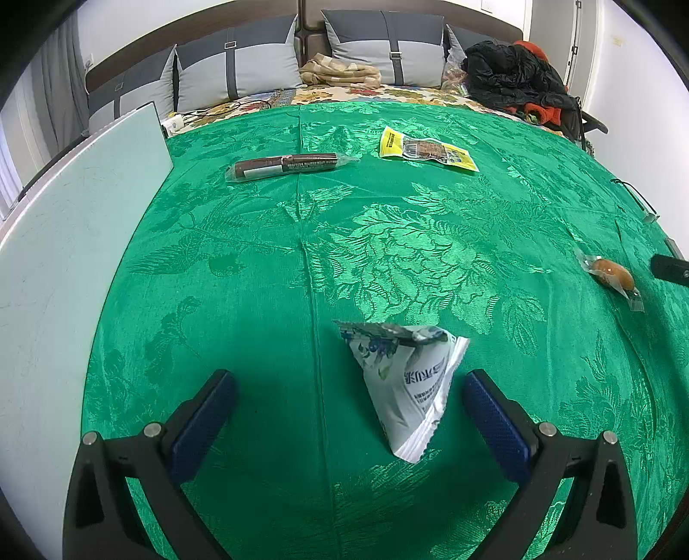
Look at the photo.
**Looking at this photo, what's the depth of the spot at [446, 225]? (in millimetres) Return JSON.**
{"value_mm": 173}

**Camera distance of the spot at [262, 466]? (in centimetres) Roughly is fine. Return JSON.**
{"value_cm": 9}

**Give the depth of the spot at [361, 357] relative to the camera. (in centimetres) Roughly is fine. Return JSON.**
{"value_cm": 10}

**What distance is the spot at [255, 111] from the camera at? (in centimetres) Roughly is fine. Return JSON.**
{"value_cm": 61}

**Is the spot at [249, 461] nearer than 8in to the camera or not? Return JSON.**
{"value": true}

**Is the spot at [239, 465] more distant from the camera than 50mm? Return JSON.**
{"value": true}

